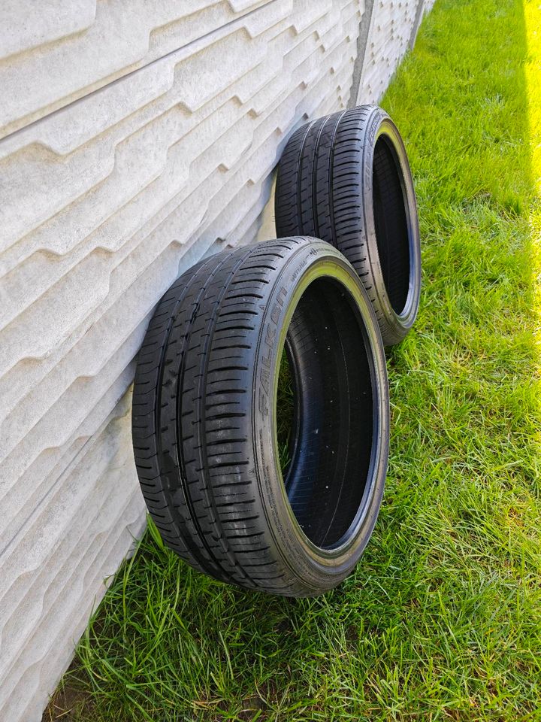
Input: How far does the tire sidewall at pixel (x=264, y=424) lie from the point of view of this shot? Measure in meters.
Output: 1.034m
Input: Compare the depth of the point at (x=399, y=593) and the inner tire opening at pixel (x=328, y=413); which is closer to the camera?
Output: the point at (x=399, y=593)
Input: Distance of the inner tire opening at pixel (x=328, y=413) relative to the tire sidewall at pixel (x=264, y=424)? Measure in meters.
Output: 0.515m
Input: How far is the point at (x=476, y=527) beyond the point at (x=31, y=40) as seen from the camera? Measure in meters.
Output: 0.636m
